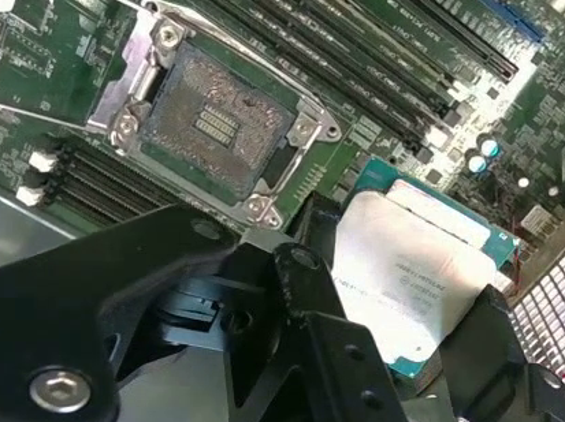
The straight-line distance between the motherboard at (51, 52) and the empty socket at (209, 120) is 76mm.
The empty socket at (209, 120) is approximately 58mm in width.
The distance from the camera to the empty socket at (209, 120) is 258mm.
